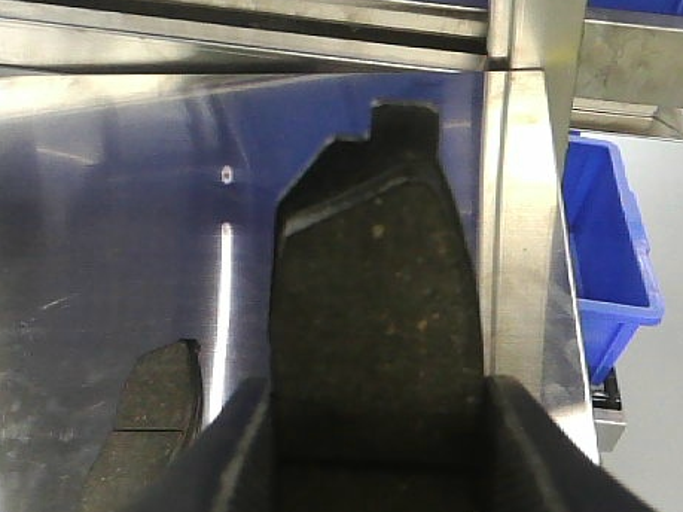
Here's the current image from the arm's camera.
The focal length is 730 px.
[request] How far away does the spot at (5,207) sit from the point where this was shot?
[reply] 18.3 inches
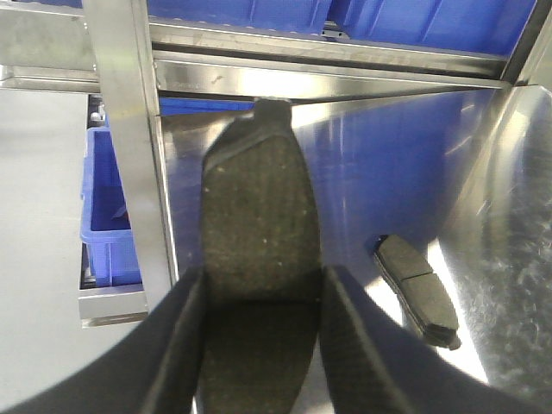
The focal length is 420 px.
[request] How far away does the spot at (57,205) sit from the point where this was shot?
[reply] 60.4 inches
